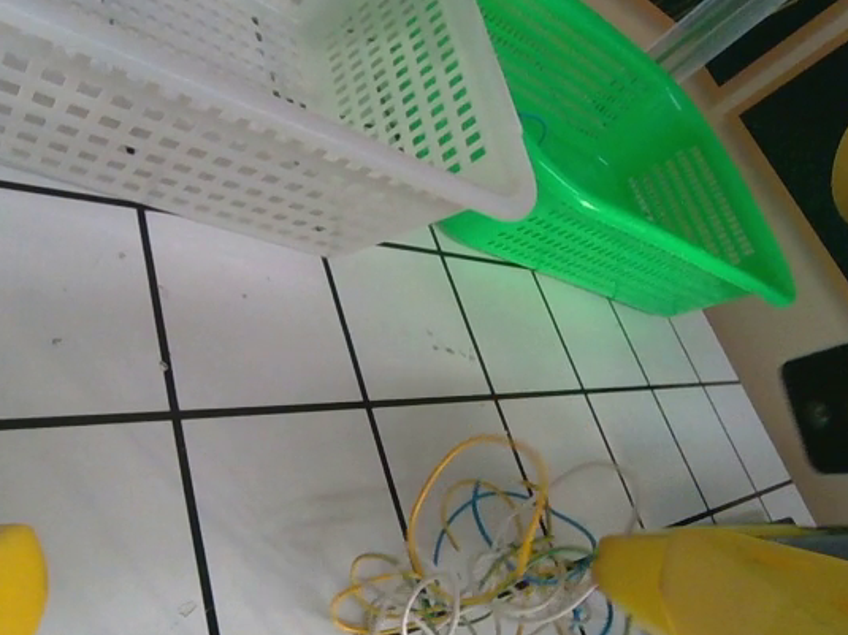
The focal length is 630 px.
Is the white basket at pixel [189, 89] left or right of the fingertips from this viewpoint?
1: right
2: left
2: left

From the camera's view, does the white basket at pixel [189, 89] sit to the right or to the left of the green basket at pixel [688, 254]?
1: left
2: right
1: left

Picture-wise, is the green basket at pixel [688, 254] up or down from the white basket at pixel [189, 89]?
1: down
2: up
1: down

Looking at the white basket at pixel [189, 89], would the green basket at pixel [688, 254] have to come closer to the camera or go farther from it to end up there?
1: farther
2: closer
2: closer

